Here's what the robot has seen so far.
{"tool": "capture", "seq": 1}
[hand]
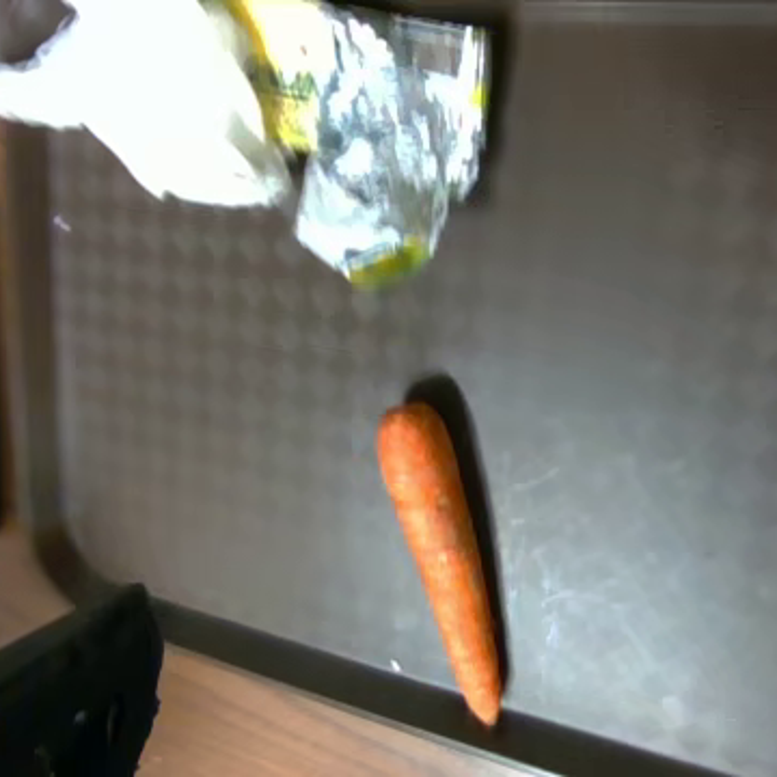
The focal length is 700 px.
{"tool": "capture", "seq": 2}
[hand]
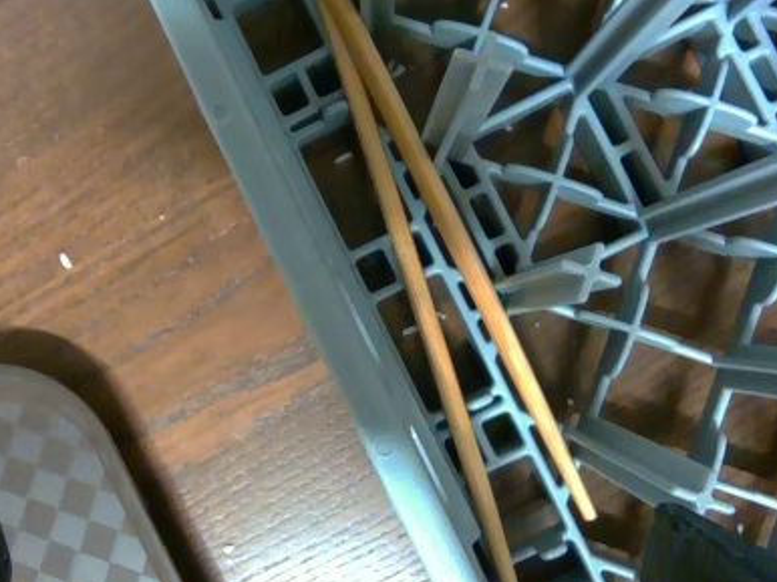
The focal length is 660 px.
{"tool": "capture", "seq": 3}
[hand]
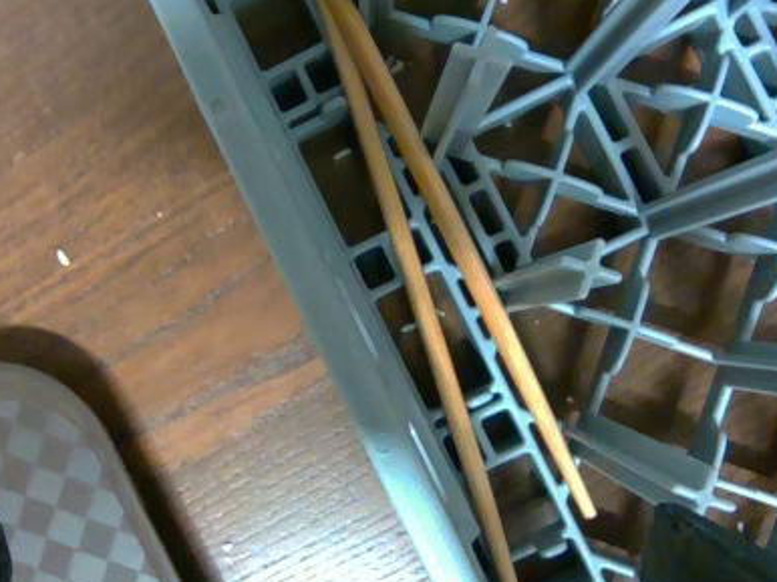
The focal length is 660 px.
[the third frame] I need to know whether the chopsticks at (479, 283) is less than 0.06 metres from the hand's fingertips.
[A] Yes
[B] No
[B]

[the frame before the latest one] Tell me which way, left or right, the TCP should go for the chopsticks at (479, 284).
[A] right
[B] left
[A]

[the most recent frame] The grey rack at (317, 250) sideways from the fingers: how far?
0.001 metres to the right

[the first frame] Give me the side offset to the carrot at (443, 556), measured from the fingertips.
0.016 metres to the left

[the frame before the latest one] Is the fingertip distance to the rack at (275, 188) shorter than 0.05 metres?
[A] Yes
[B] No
[B]

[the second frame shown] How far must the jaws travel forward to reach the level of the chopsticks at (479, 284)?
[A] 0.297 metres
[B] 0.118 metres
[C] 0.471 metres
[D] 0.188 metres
[B]

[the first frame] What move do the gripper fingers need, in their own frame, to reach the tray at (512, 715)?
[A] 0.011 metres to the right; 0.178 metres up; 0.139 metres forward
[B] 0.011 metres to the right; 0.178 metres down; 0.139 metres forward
[B]

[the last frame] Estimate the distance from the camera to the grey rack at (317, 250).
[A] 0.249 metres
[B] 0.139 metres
[B]

